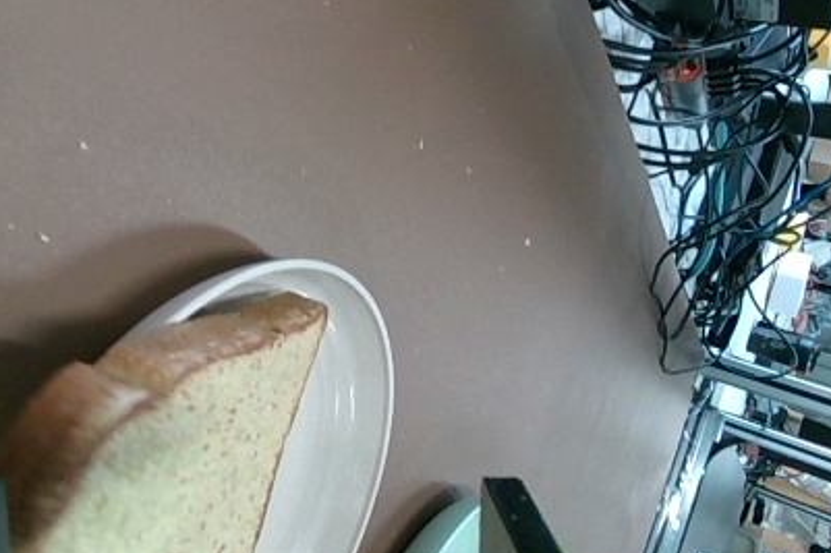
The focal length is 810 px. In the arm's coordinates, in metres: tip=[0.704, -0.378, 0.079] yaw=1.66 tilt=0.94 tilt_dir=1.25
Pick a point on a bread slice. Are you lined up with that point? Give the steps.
Bread slice: at (139, 460)
Where the gripper would land if lowered straight down: (141, 431)
Offset right in the picture: about 0.000 m
Offset up in the picture: about -0.010 m
Picture right, in the arm's axes = (cos(yaw), sin(yaw)) = (cos(1.66), sin(1.66)) = (-0.089, 0.996)
Picture up, in the arm's axes = (-sin(yaw), cos(yaw)) = (-0.996, -0.089)
Move = offset right * picture right + offset up * picture up = 0.000 * (-0.089, 0.996) + (-0.010) * (-0.996, -0.089) = (0.010, 0.001) m
Goal = tip + move = (0.704, -0.378) + (0.010, 0.001) = (0.714, -0.377) m
Distance to move = sqrt(0.010^2 + 0.001^2) = 0.010 m
Lined up (within 0.02 m)? 0.010 < 0.02, so yes
